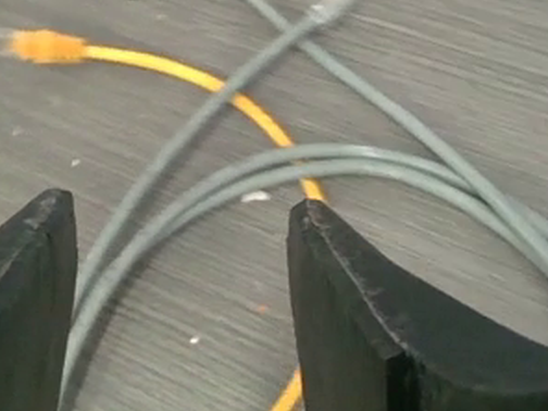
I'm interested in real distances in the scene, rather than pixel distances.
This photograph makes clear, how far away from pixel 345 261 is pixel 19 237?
47 millimetres

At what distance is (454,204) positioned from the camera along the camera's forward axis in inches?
12.65

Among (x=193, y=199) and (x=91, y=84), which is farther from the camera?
(x=91, y=84)

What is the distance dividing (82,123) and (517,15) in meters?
0.19

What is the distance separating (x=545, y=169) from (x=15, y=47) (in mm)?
228

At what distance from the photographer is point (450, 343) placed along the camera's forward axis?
0.08 metres

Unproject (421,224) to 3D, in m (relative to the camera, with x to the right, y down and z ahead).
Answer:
(0.056, 0.007, 0.322)

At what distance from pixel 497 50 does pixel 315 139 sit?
8.3 centimetres

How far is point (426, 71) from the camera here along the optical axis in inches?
13.24

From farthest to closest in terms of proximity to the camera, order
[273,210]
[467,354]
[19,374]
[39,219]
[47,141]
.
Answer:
[47,141] → [273,210] → [39,219] → [19,374] → [467,354]

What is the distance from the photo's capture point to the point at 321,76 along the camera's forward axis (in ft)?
1.13

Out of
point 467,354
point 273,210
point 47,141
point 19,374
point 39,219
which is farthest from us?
point 47,141

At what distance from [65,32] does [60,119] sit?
4.4 cm

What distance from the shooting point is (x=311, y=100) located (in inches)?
13.43

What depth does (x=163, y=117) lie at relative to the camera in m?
0.35

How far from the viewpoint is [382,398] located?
7.9cm

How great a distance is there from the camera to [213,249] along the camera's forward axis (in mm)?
332

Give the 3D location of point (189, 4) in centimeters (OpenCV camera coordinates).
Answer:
(-3.9, -9.3, 36.1)

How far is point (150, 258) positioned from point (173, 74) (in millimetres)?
81

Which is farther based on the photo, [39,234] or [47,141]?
[47,141]

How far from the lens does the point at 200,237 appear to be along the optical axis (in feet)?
1.10

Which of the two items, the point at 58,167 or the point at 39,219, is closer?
the point at 39,219

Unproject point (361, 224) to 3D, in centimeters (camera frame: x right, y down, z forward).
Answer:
(3.4, 0.7, 32.5)
